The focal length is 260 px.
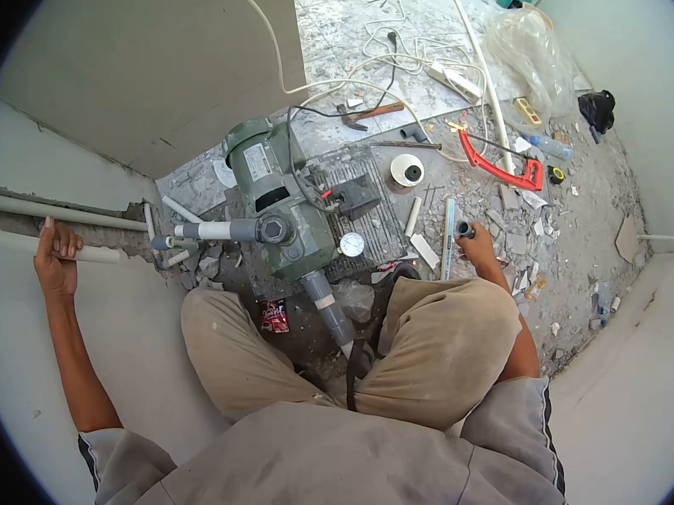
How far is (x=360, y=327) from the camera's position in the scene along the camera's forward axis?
0.74 meters

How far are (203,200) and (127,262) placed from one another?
12.84 inches

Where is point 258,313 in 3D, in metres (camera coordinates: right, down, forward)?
(-0.235, 0.182, 0.739)

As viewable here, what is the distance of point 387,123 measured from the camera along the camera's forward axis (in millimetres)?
735

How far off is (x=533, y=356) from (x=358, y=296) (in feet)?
1.62

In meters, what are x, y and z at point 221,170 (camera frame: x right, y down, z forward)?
(-0.364, -0.250, 0.725)

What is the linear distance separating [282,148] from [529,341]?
0.59 meters

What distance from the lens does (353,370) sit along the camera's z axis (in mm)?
476

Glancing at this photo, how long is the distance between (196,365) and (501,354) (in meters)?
0.60

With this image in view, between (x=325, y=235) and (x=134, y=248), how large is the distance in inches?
22.42

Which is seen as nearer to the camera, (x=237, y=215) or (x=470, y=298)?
(x=470, y=298)

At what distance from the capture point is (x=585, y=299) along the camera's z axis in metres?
0.72

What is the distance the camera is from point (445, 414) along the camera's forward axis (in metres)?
0.28

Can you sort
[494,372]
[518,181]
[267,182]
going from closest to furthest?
[494,372], [267,182], [518,181]

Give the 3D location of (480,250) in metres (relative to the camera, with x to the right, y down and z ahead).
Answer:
(0.294, -0.002, 0.476)

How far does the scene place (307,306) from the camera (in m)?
0.76

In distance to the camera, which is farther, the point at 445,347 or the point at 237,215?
the point at 237,215

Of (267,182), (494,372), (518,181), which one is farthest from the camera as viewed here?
(518,181)

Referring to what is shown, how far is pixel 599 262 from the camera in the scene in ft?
2.29

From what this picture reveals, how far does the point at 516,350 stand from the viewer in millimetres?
317

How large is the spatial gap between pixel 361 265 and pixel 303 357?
344 millimetres

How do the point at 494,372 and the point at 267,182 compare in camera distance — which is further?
the point at 267,182

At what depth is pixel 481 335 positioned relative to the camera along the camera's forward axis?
252 mm
